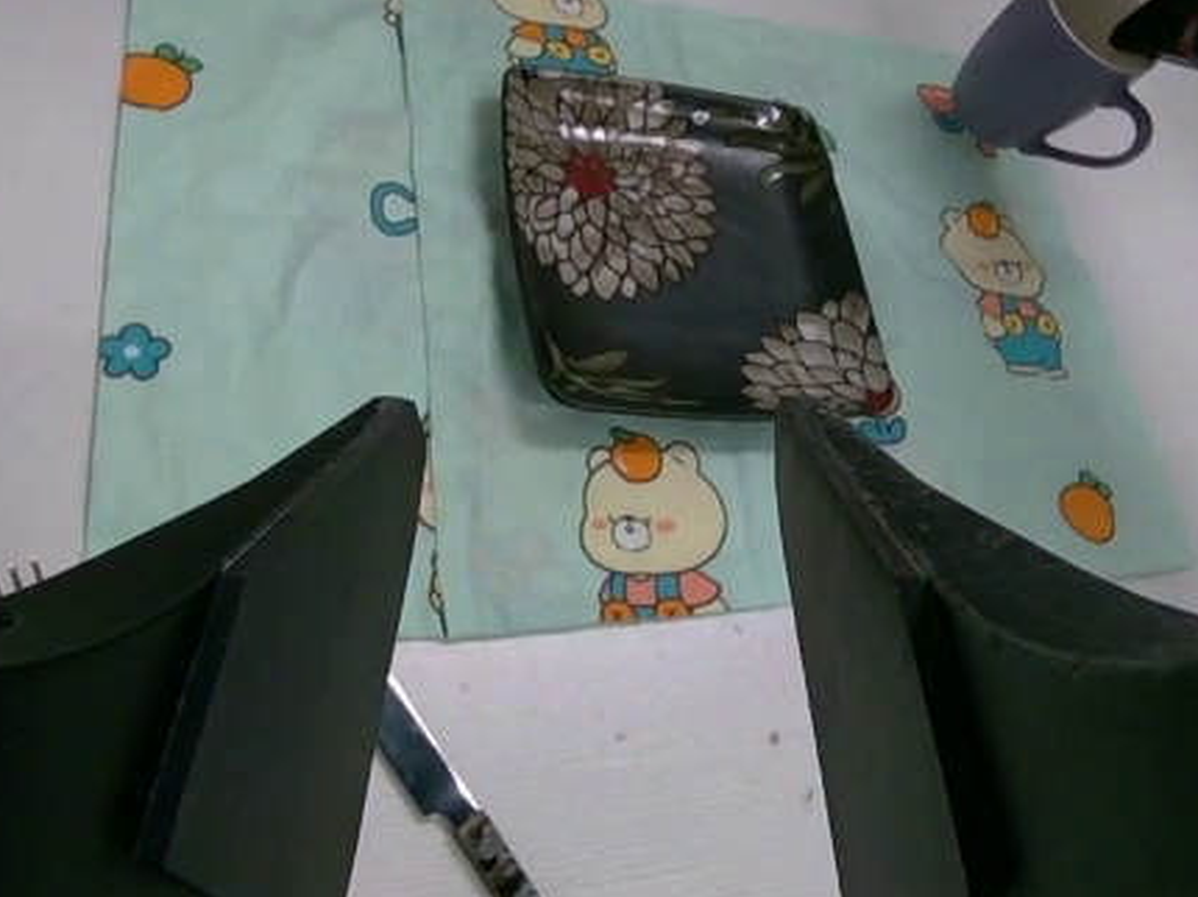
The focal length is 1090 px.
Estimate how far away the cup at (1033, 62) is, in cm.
61.2
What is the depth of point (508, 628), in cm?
43.5
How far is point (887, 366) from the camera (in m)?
0.547
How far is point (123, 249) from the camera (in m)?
0.446
